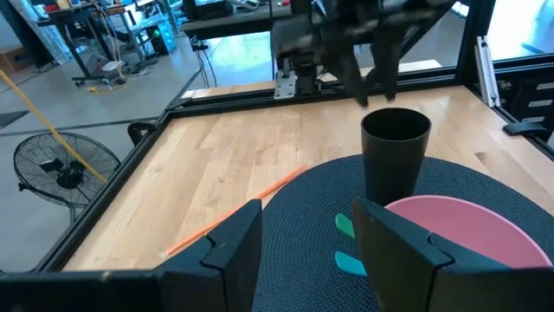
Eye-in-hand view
**Question:** In the wrist camera image, what side-to-side and up-down translation aligns the tool tip with the teal utensil at column 343, row 222? Measure in centimeters.
**Answer:** I'd say 5.0 cm to the right and 9.3 cm down.

**Question:** Along the approach direction, how far must the gripper still advance to reach the teal utensil at column 343, row 222? Measure in centimeters.
**Answer:** The teal utensil at column 343, row 222 is 13.5 cm ahead.

**Question:** sideways offset the cup at column 395, row 126 vs gripper
Measure in centimeters.
**Answer:** Maybe 13.8 cm to the right.

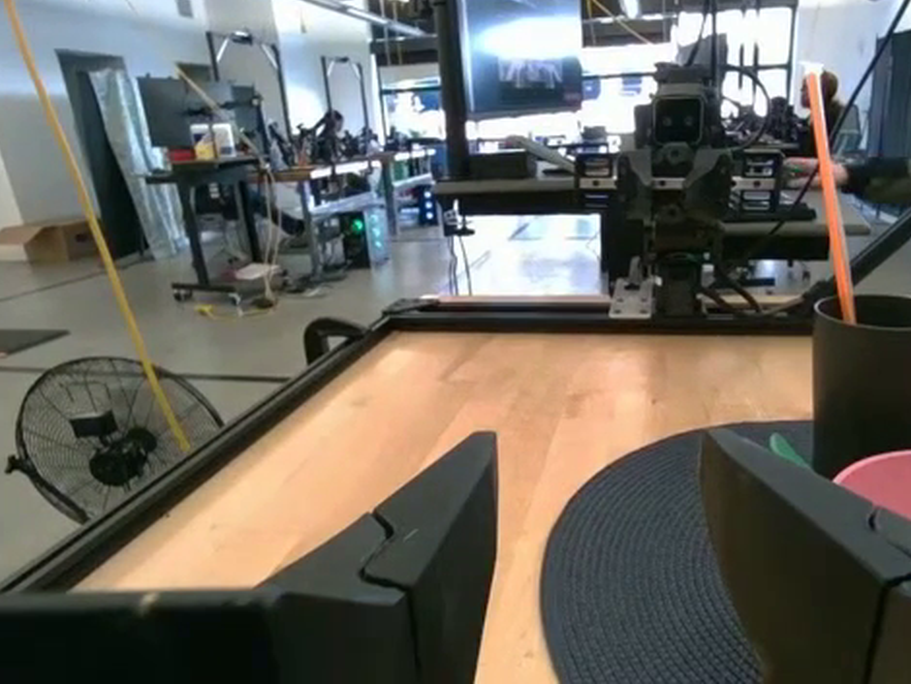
**Question:** Along the approach direction, how far must the gripper still advance to reach the cup? Measure in centimeters.
**Answer:** The cup is 22.1 cm ahead.

**Question:** sideways offset the cup vs gripper
Measure in centimeters.
**Answer:** Maybe 17.8 cm to the right.

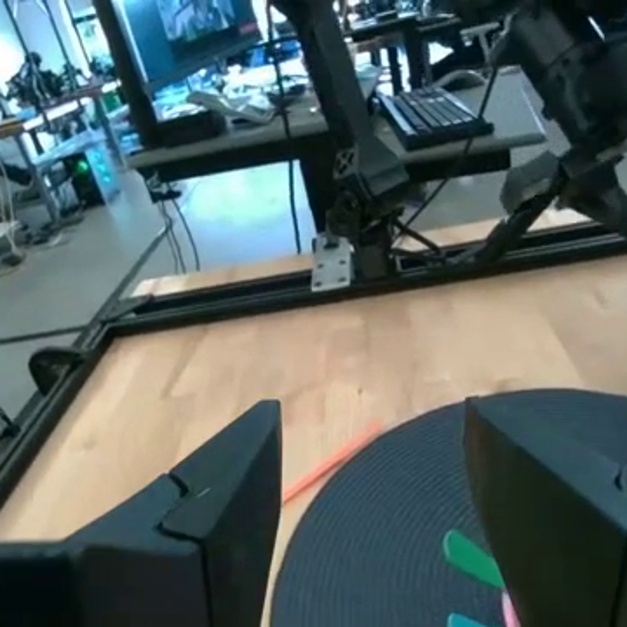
**Question:** Along the approach direction, how far must the gripper still advance to reach the green utensil at column 464, row 554? Measure in centimeters.
**Answer:** The green utensil at column 464, row 554 is 11.7 cm ahead.

**Question:** sideways offset the green utensil at column 464, row 554 vs gripper
Measure in centimeters.
**Answer:** Maybe 6.0 cm to the right.

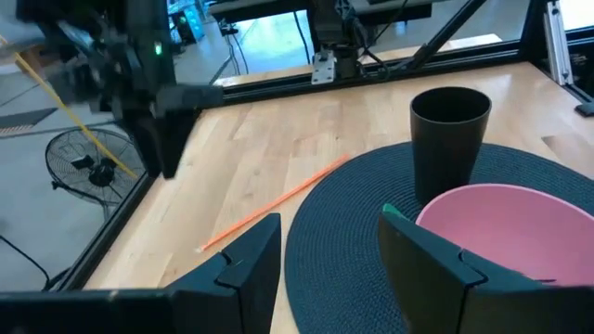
**Question:** Along the approach direction, how far must the gripper still advance to reach the cup at column 450, row 109? Measure in centimeters.
**Answer:** The cup at column 450, row 109 is 25.1 cm ahead.

**Question:** sideways offset the cup at column 450, row 109 vs gripper
Measure in centimeters.
**Answer:** Maybe 16.3 cm to the right.

